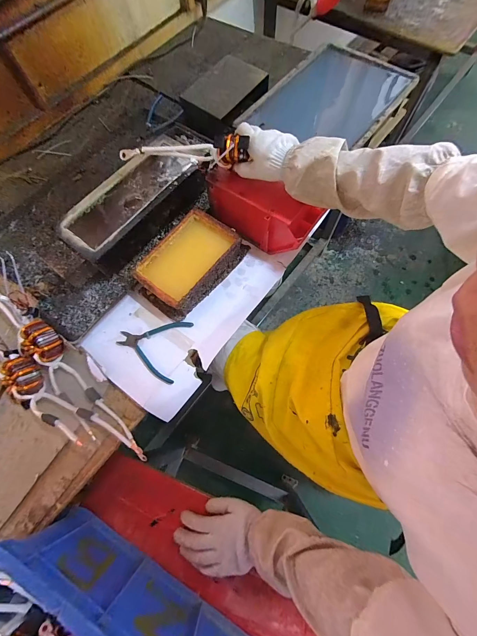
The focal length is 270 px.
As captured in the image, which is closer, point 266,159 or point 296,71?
point 266,159

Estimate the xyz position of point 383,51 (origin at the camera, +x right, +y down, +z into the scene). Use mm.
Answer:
(534, -983, 984)

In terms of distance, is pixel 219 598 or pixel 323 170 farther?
pixel 219 598

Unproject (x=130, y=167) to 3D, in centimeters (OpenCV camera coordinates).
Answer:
(-23.2, -32.8, 58.4)

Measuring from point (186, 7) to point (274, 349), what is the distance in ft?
4.028

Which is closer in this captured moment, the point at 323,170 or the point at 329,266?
the point at 323,170

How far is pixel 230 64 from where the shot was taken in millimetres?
737

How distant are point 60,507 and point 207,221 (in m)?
0.612

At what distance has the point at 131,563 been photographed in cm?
47.5

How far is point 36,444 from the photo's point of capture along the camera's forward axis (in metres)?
0.535

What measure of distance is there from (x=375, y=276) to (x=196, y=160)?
125.9 cm

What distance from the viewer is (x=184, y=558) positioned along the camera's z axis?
488 mm

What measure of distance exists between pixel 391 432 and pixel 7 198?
0.983m

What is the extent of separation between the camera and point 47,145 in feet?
2.536

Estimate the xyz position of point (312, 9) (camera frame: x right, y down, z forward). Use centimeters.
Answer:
(27.4, -114.8, 99.1)

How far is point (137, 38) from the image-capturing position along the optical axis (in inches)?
34.64

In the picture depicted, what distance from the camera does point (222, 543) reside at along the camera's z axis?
47.4 cm

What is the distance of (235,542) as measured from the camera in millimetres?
474

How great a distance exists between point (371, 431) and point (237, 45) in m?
1.227

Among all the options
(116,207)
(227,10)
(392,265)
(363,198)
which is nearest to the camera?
(363,198)

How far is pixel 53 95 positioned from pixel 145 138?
328mm

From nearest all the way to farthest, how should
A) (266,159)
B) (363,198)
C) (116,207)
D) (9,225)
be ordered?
(363,198) → (266,159) → (116,207) → (9,225)

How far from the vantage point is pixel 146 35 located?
2.919 feet
